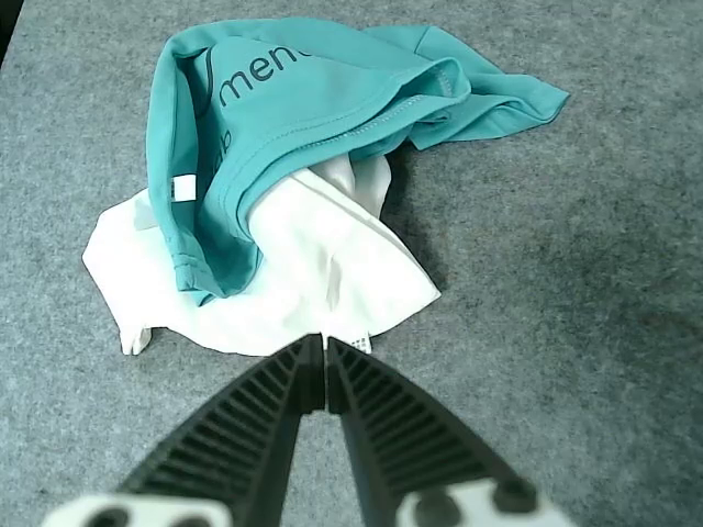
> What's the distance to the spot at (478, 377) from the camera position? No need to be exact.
It's about 28cm away.
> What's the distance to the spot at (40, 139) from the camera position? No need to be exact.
It's about 40cm away.
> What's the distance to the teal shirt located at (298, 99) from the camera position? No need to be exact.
It's about 26cm away.
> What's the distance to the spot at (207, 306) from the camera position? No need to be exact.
It's about 29cm away.
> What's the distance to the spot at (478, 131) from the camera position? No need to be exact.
It's about 31cm away.
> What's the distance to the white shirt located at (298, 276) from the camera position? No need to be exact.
It's about 26cm away.
